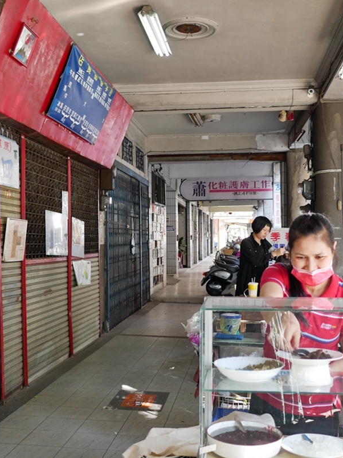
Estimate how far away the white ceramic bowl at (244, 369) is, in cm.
174.8
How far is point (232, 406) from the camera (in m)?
1.921
